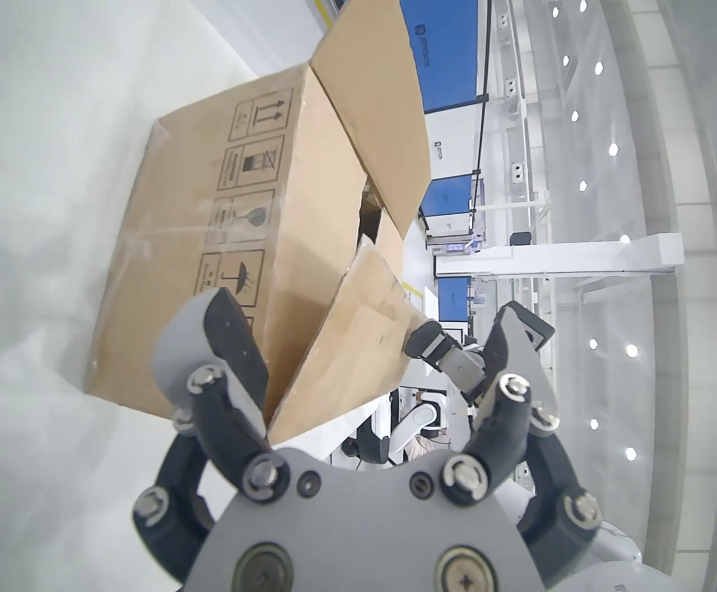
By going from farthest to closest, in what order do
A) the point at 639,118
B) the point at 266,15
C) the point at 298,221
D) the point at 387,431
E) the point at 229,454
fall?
the point at 639,118 → the point at 387,431 → the point at 266,15 → the point at 298,221 → the point at 229,454

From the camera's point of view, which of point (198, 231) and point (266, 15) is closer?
point (198, 231)

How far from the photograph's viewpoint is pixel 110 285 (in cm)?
20.0

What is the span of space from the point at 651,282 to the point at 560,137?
446.9 cm

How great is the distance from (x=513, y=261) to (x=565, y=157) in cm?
329.3

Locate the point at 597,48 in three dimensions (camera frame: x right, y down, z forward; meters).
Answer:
(5.751, -6.149, 5.795)

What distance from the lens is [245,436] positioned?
0.065 m

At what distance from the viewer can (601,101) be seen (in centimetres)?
611.3

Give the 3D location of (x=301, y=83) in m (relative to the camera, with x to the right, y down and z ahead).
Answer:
(-0.041, -0.133, 0.162)

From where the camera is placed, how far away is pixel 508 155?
707.4 centimetres

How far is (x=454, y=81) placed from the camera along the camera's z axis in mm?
2397

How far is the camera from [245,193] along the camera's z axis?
171mm

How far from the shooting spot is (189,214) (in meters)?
0.188

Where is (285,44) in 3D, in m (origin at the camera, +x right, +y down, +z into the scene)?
(-0.440, -1.361, 1.374)

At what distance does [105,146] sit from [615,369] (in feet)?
30.516

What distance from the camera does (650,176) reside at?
5.702 meters

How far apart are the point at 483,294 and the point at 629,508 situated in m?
6.254

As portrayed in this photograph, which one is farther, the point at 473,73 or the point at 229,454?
the point at 473,73

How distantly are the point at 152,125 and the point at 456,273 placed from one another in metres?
7.943

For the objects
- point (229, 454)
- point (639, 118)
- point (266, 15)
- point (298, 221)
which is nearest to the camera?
point (229, 454)

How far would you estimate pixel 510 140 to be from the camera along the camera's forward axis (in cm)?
698.9

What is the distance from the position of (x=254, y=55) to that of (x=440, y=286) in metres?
7.437

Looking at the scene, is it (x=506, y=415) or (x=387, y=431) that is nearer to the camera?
(x=506, y=415)
